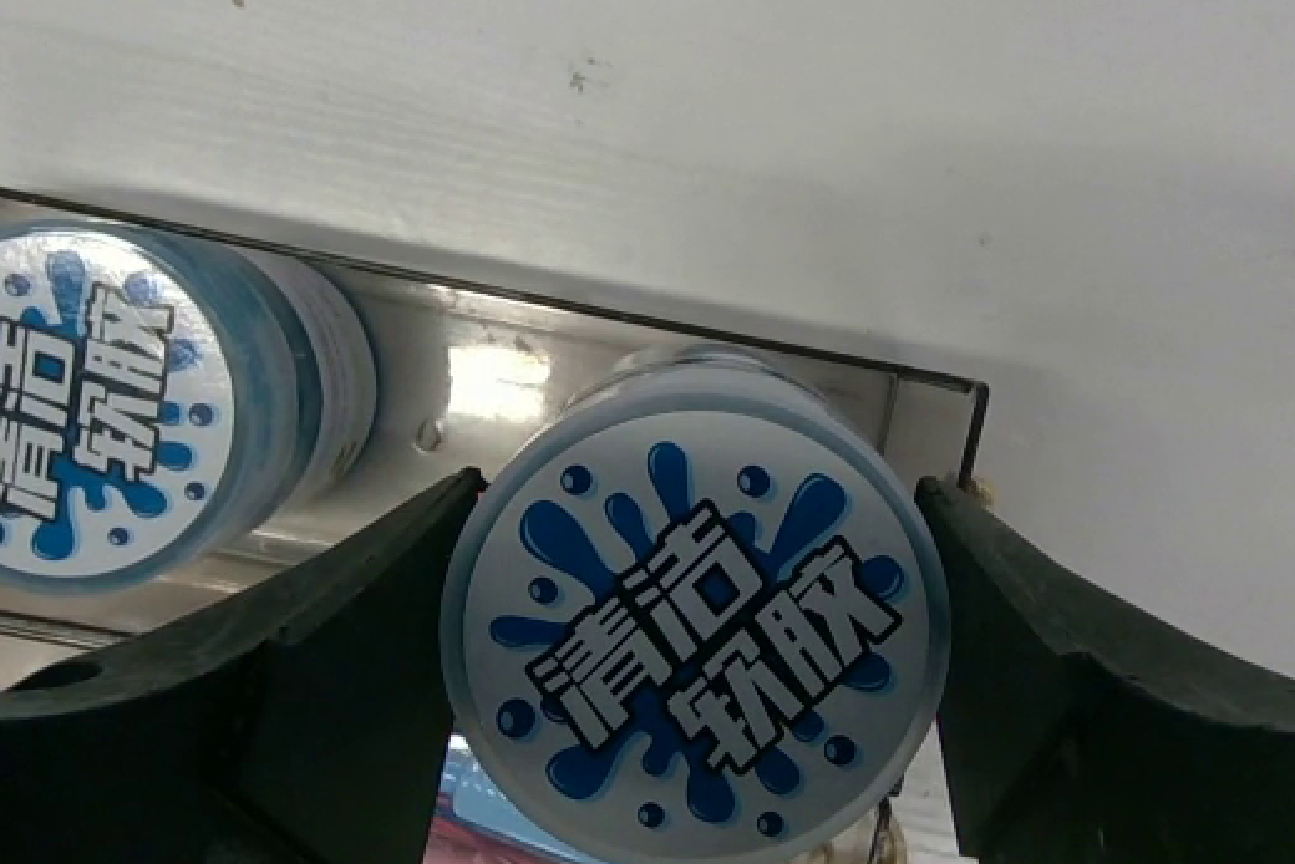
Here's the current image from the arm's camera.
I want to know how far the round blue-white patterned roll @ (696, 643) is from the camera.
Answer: 4.7 inches
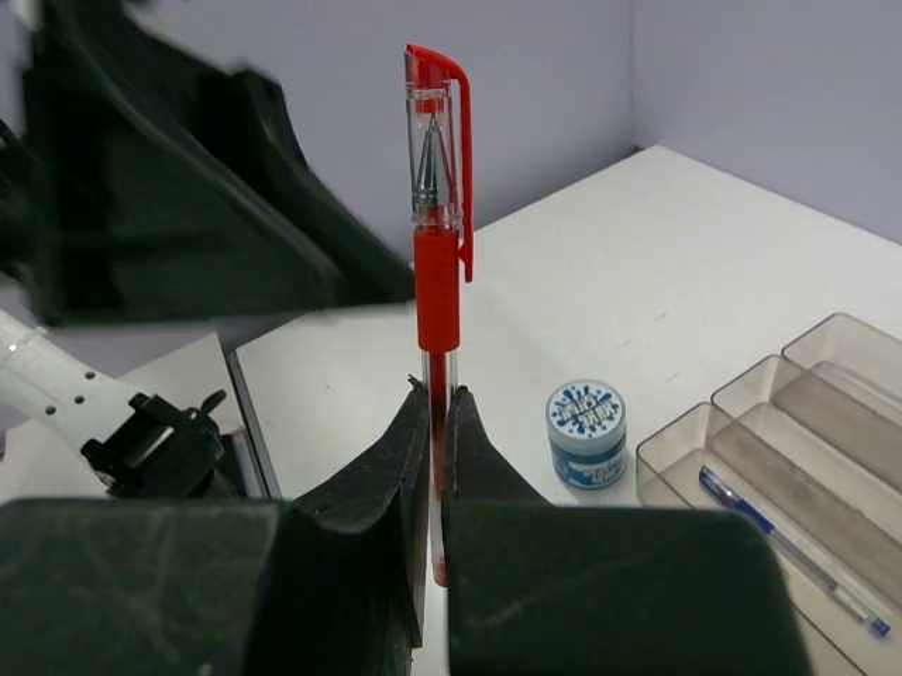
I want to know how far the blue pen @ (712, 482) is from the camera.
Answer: 17.4 inches
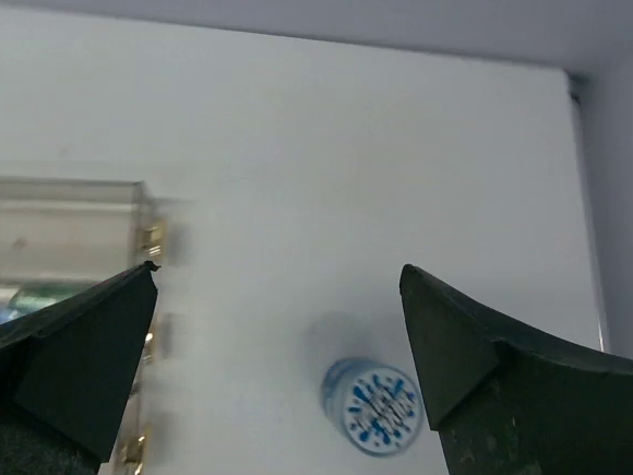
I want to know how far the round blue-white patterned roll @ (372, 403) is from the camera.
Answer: 12.1 inches
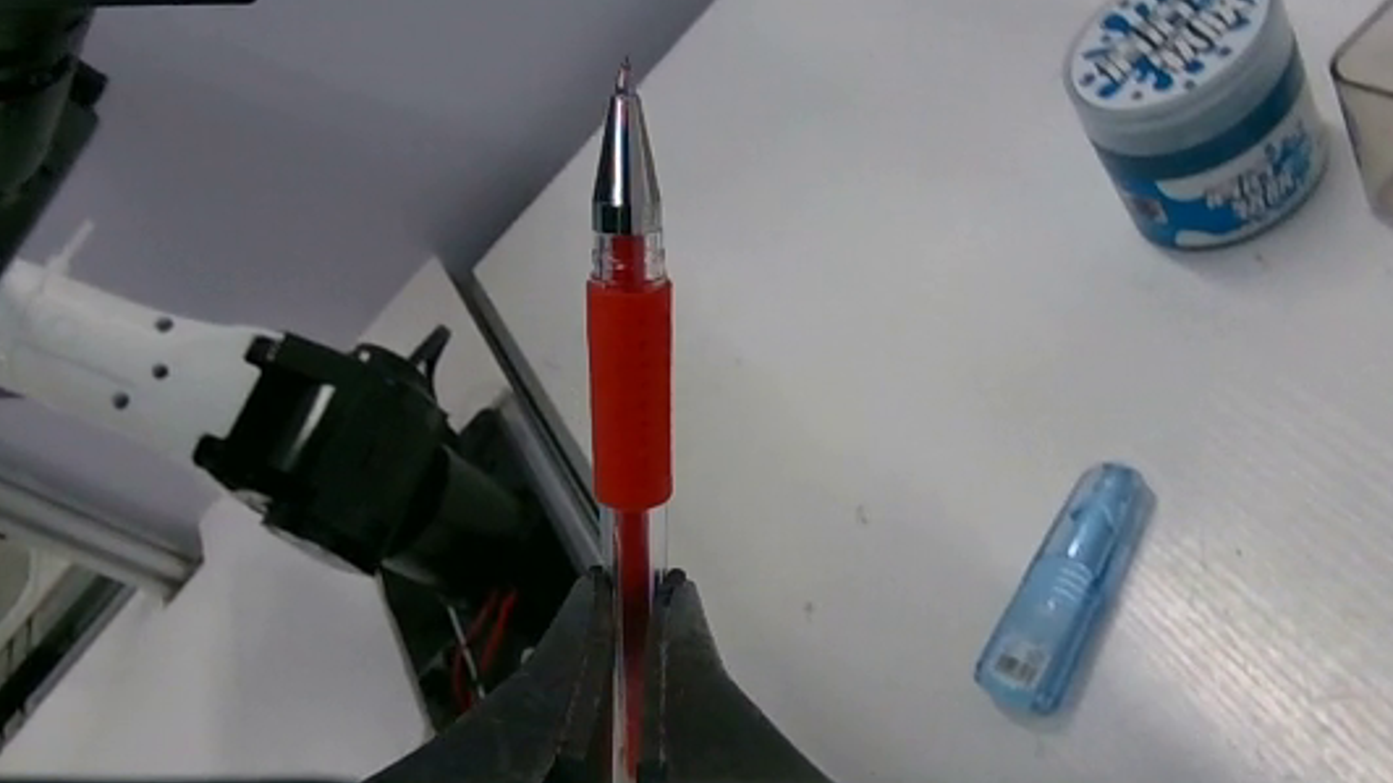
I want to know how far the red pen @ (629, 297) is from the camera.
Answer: 4.8 inches
